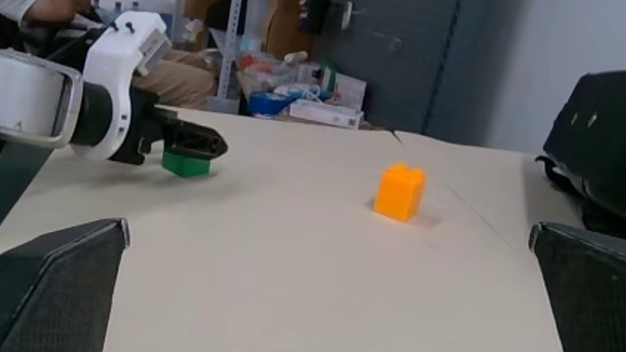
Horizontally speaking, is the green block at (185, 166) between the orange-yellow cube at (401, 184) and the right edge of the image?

no

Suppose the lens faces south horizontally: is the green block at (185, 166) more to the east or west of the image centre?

east

